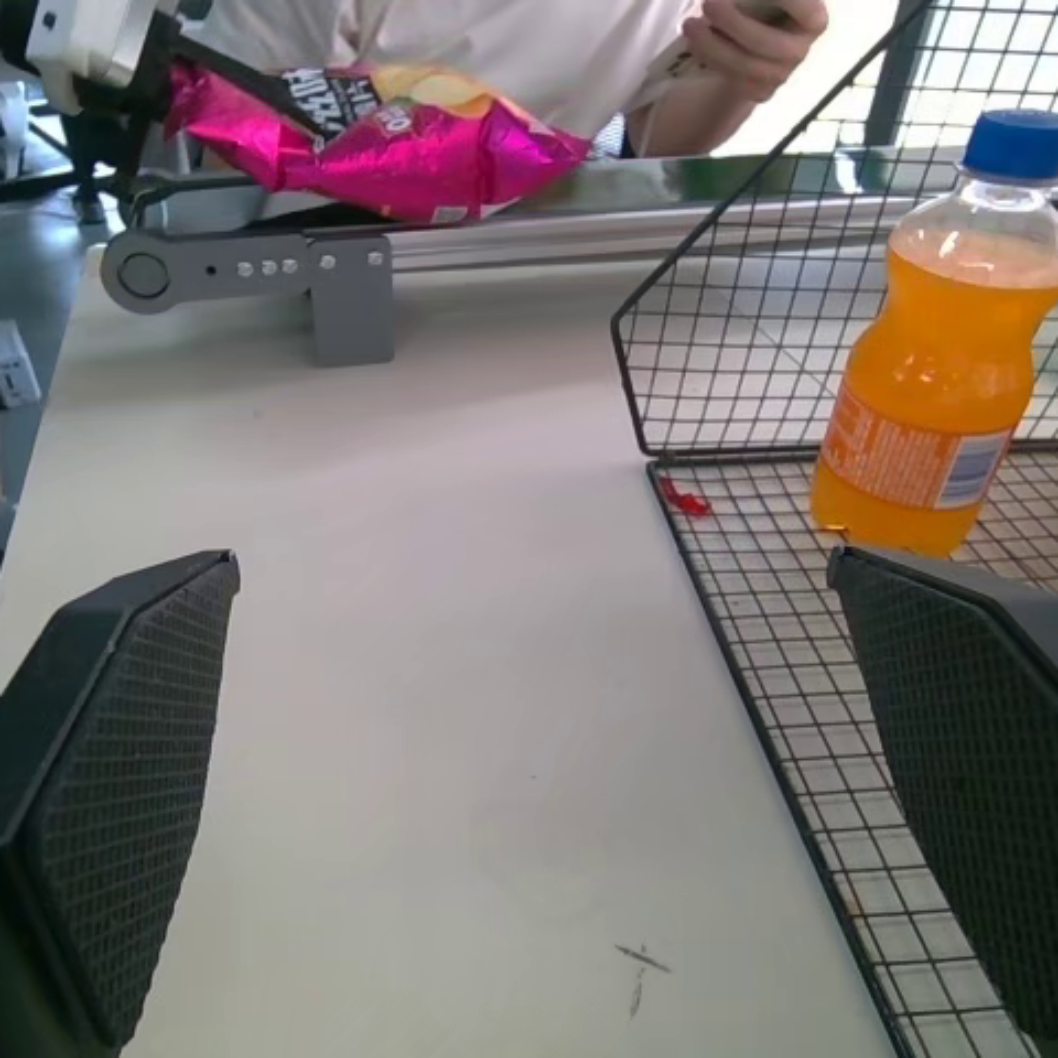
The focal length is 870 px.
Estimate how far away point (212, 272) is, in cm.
43.1
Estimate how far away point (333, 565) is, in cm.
34.0
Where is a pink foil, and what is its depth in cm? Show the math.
Location: (457, 166)
Opposite edges: (169, 130), (561, 174)
Size in pixels = √((561 − 169)² + (174 − 130)²) = 394 px
Actual size ≈ 18.7 cm
Distance = focal length × actual size / size in pixels = 870 × 18.7 / 394 = 41.3 cm
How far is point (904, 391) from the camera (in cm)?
29.1
